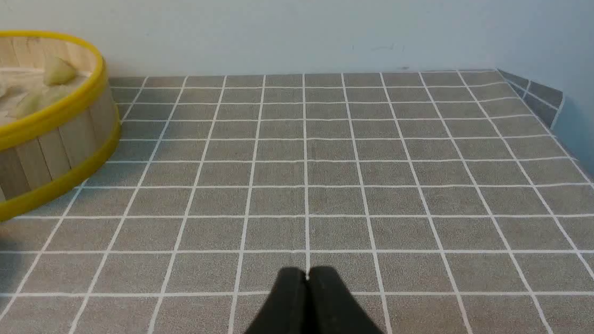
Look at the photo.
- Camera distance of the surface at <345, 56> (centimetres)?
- Approximately 55.7 centimetres.
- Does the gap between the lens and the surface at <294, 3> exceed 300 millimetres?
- Yes.
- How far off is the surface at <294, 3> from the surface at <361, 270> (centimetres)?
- Approximately 32.1 centimetres.
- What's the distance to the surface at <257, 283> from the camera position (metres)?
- Approximately 0.304 metres.
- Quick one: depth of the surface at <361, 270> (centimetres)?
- Approximately 31.3 centimetres.
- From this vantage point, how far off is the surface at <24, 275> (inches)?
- Approximately 12.0 inches.
